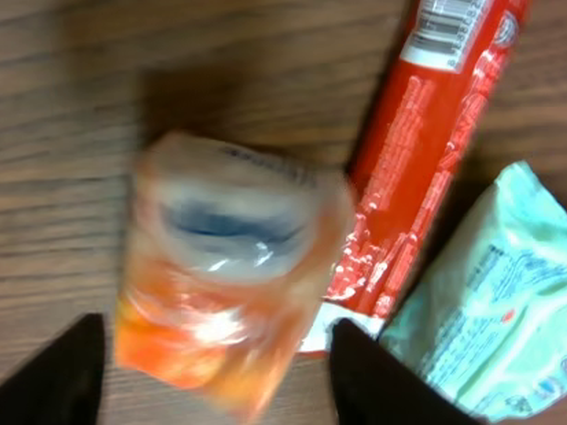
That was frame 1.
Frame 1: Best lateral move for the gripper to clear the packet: left.
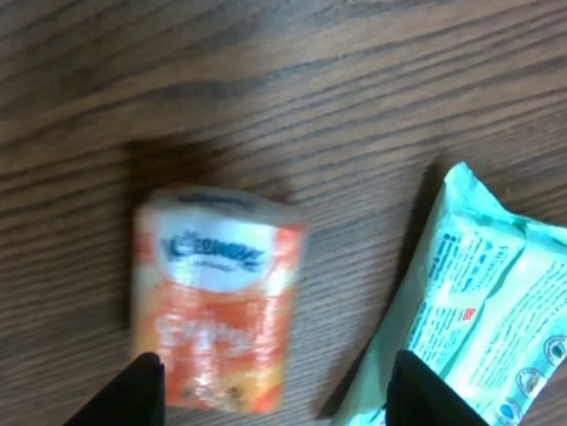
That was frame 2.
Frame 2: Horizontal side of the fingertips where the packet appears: right
